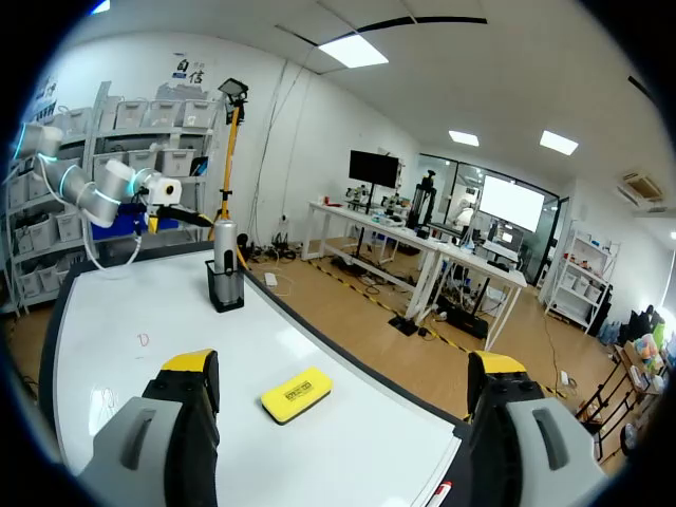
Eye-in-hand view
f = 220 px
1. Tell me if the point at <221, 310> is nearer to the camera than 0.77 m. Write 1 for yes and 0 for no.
1
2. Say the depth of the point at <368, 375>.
0.36 m.
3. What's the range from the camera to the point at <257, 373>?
0.31 m.
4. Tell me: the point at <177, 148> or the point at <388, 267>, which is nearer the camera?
The point at <177, 148>.
